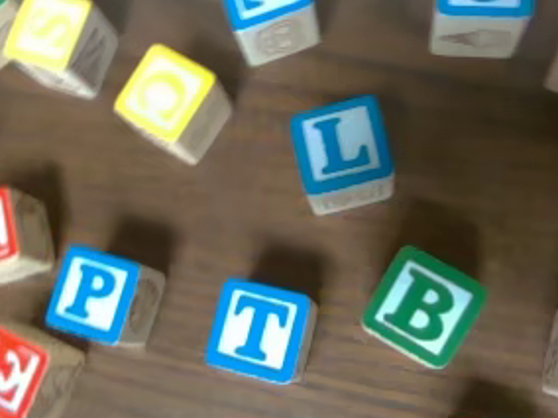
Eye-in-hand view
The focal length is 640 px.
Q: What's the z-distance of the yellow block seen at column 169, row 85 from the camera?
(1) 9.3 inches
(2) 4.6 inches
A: (1)
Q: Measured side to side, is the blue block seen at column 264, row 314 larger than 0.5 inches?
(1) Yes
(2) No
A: (1)
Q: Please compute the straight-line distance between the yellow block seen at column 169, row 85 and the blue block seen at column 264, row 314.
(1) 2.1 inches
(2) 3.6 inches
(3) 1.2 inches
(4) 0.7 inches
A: (2)
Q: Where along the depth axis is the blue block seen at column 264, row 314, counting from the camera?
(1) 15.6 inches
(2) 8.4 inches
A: (2)
